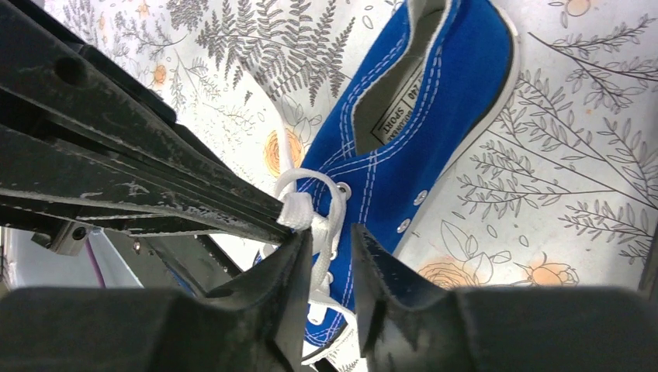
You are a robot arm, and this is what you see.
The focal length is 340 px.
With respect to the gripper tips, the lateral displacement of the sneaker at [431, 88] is 3.7 centimetres to the right.
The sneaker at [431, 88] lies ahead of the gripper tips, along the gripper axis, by 2.5 centimetres.
